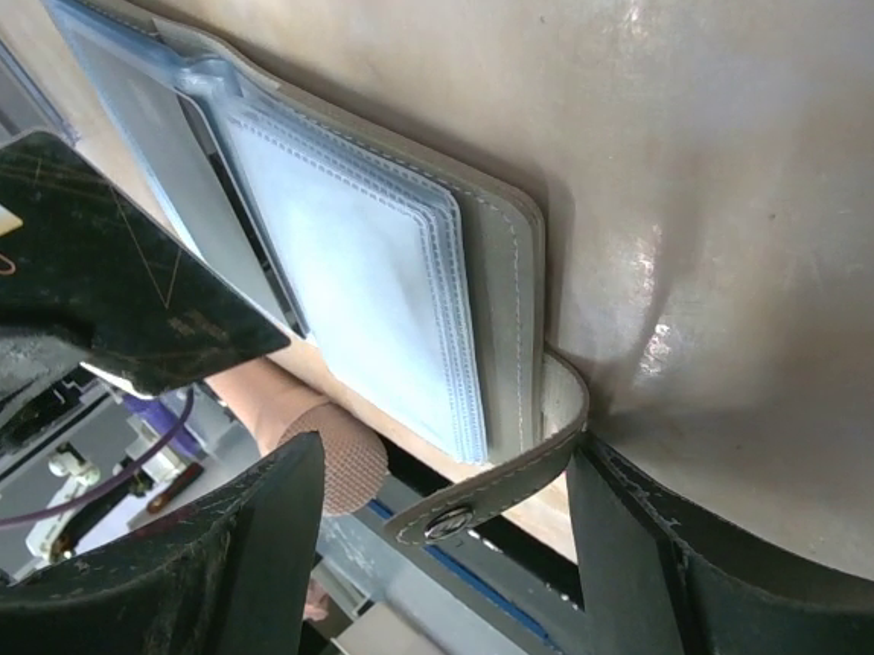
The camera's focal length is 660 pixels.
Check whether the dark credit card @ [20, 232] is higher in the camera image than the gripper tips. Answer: Yes
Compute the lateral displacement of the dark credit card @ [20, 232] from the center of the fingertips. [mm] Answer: 100 millimetres to the left
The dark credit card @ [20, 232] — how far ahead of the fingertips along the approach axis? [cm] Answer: Approx. 4.0 centimetres
